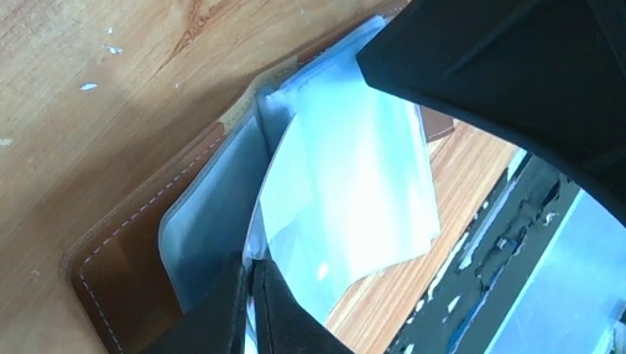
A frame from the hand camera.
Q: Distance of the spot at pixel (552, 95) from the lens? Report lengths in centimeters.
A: ~13.3 cm
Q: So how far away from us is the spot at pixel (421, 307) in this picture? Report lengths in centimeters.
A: ~29.4 cm
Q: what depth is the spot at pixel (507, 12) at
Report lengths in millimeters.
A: ~136 mm
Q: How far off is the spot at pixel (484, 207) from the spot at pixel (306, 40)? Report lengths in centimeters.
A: ~18.3 cm
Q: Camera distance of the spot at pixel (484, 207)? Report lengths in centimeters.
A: ~31.6 cm
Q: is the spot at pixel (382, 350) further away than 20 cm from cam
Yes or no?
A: yes
